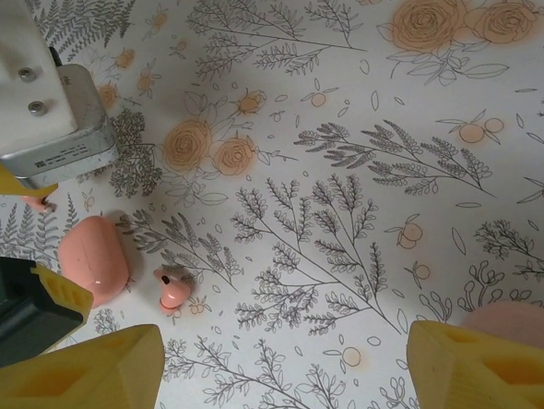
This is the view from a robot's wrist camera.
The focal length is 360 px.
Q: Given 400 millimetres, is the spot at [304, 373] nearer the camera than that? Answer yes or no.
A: Yes.
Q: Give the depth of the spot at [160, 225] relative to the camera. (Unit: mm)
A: 247 millimetres.
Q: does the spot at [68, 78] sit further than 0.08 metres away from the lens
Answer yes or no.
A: Yes.
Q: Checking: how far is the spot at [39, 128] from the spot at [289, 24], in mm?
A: 181 millimetres.
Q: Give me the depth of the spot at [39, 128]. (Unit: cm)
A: 13.1 centimetres.
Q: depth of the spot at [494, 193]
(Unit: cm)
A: 17.2 centimetres.
